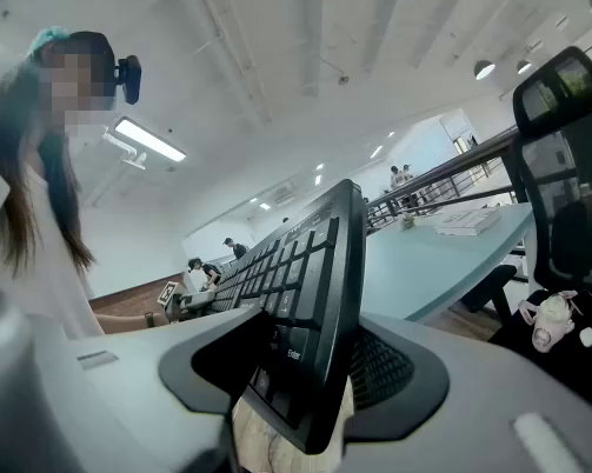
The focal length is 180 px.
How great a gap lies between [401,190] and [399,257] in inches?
39.27

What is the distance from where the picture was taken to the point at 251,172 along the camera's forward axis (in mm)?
3472

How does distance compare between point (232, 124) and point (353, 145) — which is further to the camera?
point (353, 145)

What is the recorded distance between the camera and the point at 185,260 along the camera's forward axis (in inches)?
143.50

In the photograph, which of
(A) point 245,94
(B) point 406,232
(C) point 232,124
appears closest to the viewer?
(B) point 406,232

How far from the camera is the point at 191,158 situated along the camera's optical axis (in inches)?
121.25

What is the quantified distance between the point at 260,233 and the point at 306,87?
15.959 feet

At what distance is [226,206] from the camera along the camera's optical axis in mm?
3565

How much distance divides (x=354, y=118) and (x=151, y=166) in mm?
4178

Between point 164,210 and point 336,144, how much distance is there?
402.2 centimetres

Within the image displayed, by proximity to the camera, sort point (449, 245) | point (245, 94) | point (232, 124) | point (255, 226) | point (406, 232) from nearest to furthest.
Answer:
point (449, 245), point (406, 232), point (245, 94), point (232, 124), point (255, 226)

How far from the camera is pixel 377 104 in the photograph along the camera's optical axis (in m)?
3.160

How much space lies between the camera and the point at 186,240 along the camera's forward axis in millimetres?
3881

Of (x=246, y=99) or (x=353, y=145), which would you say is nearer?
(x=246, y=99)

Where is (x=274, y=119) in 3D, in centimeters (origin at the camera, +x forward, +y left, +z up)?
(332.1, 46.7, 247.8)

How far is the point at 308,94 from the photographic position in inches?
119.16

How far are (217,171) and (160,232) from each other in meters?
1.769

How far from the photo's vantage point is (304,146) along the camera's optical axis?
3.369 meters

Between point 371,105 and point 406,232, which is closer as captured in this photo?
point 406,232

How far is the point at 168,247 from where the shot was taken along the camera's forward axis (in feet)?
10.928

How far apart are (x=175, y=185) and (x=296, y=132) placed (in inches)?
115.16

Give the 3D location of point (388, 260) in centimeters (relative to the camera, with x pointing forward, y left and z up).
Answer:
(80.6, -45.3, -12.2)

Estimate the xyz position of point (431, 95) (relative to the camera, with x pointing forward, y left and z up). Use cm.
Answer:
(295.5, -334.4, 344.9)
